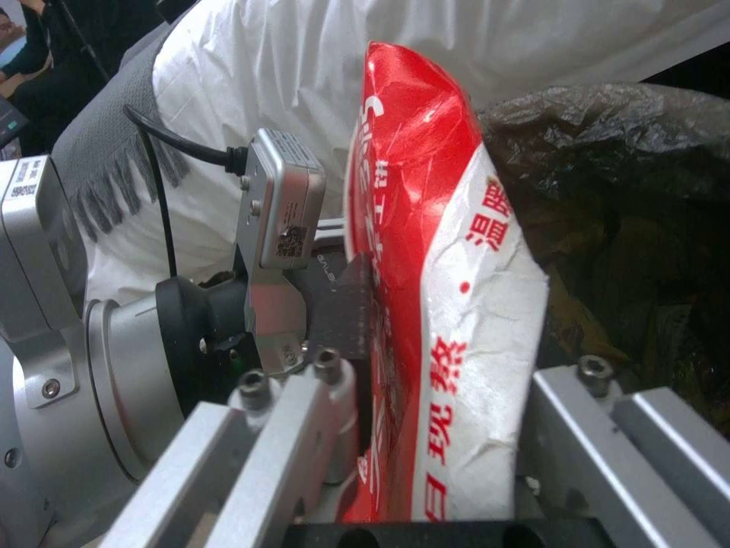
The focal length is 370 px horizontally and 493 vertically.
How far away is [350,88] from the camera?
1.597 ft

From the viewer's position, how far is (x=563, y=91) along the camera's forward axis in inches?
16.73

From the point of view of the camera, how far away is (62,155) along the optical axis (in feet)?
2.807

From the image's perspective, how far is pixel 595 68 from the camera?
0.404 m

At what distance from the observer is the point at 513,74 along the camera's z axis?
1.427 feet

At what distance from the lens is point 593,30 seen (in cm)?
38.2

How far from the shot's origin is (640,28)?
1.216 feet

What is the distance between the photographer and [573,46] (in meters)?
0.398

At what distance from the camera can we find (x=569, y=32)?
1.289 feet
